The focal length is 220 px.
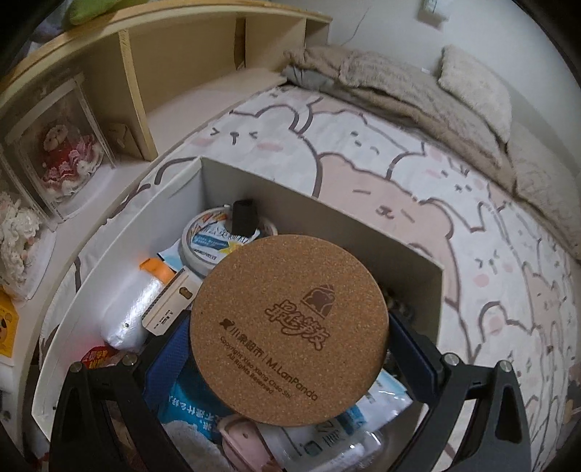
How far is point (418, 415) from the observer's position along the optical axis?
104 mm

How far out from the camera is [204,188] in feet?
0.735

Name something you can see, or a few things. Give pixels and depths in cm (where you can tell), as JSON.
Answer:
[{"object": "small white carton", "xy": [171, 305], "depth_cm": 14.4}, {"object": "clear plastic bag", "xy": [136, 309]}, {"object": "round cork coaster", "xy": [289, 330], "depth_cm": 9.3}, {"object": "low wooden shelf", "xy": [138, 73]}, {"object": "white box", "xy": [327, 214], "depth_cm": 19.1}, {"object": "bedspread", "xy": [399, 174], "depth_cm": 43.0}]

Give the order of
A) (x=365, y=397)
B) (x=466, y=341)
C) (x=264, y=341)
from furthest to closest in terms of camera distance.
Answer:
(x=466, y=341) > (x=365, y=397) > (x=264, y=341)

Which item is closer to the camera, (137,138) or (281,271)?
(281,271)

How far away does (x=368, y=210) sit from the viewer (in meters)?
0.361

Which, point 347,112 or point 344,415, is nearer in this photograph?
point 344,415

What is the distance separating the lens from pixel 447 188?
1.436 feet

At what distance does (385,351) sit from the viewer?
0.291 ft

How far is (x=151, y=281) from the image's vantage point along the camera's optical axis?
0.527 feet

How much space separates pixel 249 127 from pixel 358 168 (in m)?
0.242

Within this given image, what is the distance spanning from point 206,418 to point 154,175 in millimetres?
348

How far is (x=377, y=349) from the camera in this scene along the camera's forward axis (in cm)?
8.9

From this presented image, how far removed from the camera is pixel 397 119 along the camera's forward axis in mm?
563

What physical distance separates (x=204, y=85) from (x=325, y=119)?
0.422 m

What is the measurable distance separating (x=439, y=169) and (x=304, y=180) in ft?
1.350

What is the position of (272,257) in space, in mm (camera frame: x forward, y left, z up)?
(109, 8, -4)

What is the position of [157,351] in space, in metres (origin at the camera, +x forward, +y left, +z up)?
(0.071, 0.052, -0.040)
